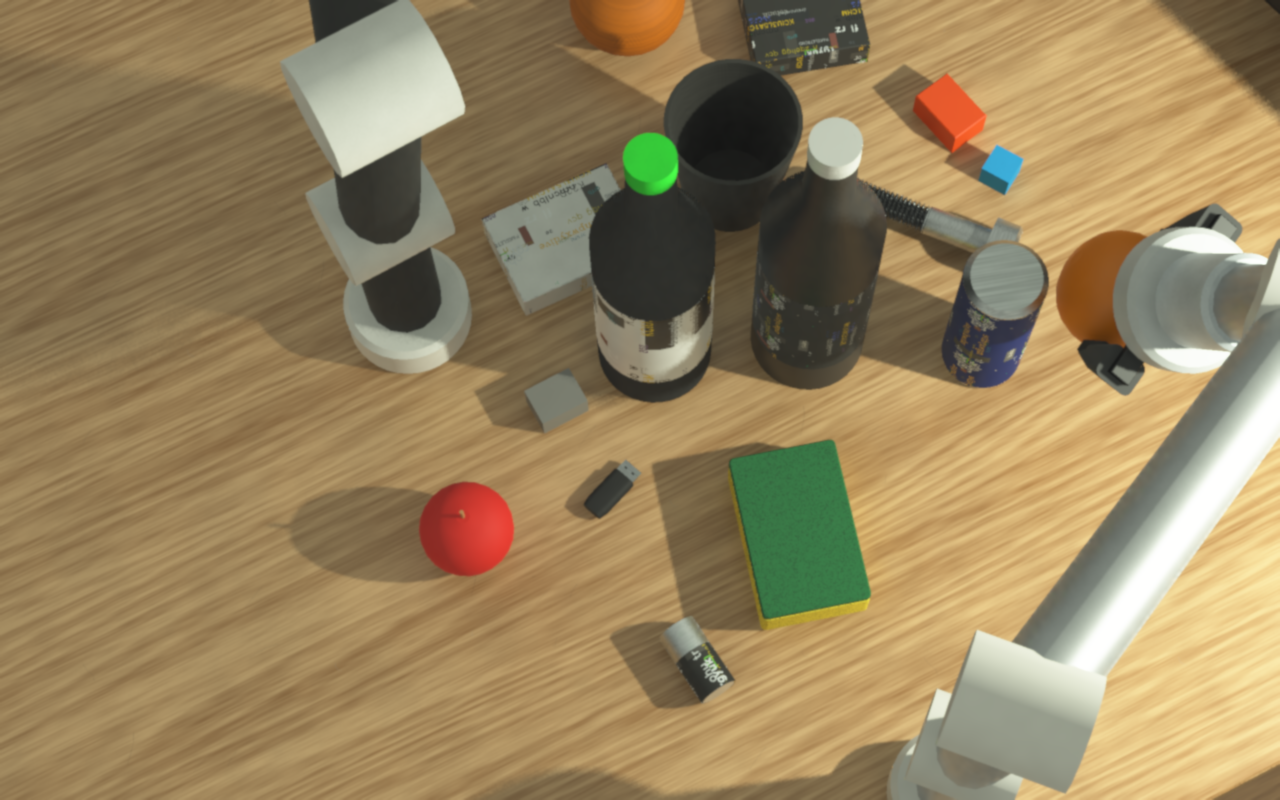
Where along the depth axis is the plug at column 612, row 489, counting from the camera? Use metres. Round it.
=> about 1.5 metres
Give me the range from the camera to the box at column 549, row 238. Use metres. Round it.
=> about 1.6 metres
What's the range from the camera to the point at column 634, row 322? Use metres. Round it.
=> about 1.4 metres
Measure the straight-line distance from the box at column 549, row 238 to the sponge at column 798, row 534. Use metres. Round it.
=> about 0.3 metres
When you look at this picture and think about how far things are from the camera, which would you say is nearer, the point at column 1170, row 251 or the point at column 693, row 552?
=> the point at column 1170, row 251
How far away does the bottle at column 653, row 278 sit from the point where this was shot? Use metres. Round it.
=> about 1.4 metres
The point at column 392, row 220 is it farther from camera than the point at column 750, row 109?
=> no
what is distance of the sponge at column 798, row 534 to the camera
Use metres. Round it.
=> about 1.5 metres
